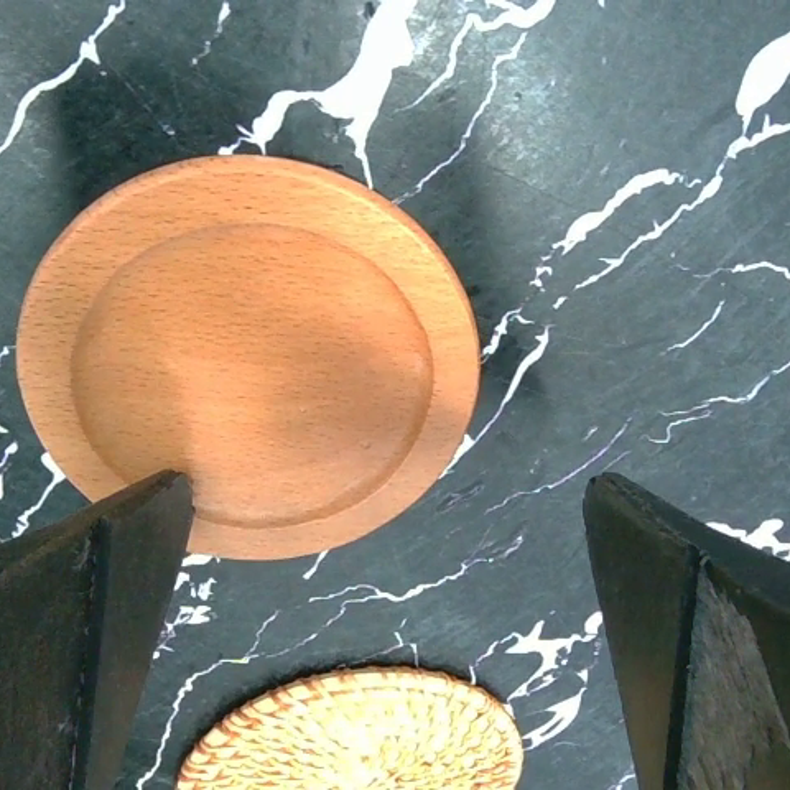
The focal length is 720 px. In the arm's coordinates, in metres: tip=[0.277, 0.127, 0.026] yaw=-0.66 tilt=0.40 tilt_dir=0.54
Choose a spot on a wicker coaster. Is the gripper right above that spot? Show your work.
Wicker coaster: at (376, 728)
Going straight down, the gripper lands at: (378, 471)
Gap right in the image ≈ -0.002 m
Gap up in the image ≈ -0.095 m
Image right, in the arm's axes = (cos(yaw), sin(yaw)) = (cos(-0.66), sin(-0.66)) = (0.790, -0.613)
Image up, in the arm's axes = (-sin(yaw), cos(yaw)) = (0.613, 0.790)
Move = gap right × image right + gap up × image up = -0.002 × (0.790, -0.613) + (-0.095) × (0.613, 0.790) = (-0.060, -0.074) m
Goal = tip + move = (0.277, 0.127) + (-0.060, -0.074) = (0.217, 0.053) m
Length of the move = √((-0.060)² + (-0.074)²) = 0.095 m
Lined up (within 0.02 m)? 0.095 ≥ 0.02, so no
